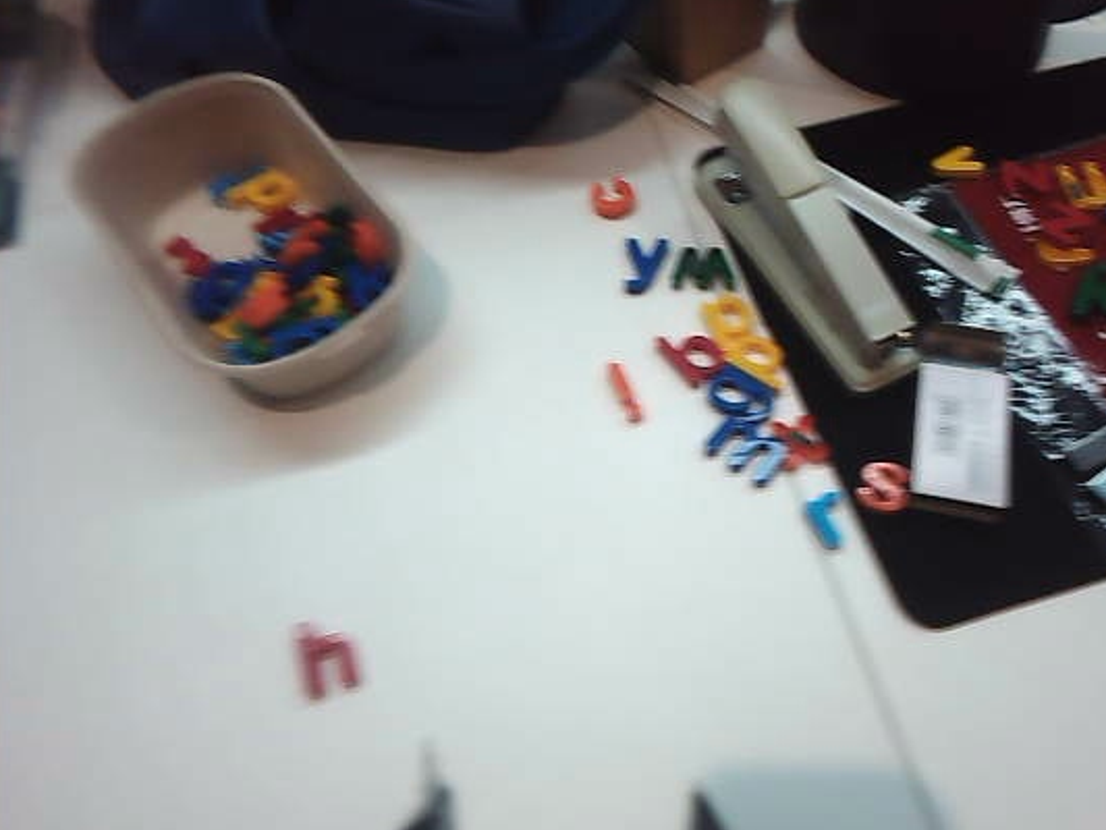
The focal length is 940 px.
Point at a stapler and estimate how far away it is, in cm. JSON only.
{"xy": [768, 189], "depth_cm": 43.8}
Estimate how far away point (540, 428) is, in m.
0.435
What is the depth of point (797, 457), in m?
0.422
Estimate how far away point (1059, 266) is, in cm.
46.4
